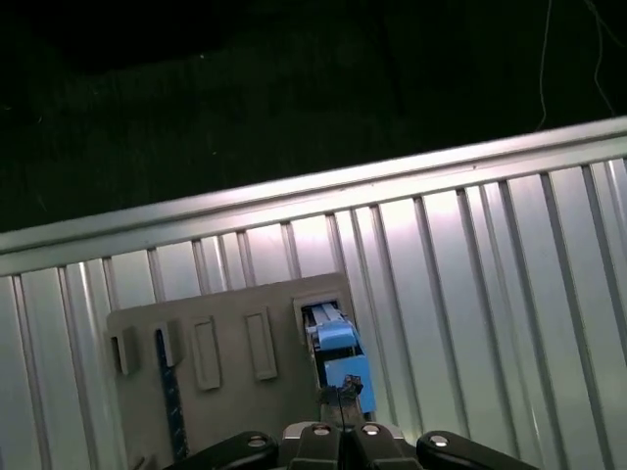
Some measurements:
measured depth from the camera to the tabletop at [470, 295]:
34.3cm
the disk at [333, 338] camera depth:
17.9cm
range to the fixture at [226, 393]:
32.6cm
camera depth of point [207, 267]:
33.8cm
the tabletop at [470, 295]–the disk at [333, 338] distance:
20.9cm
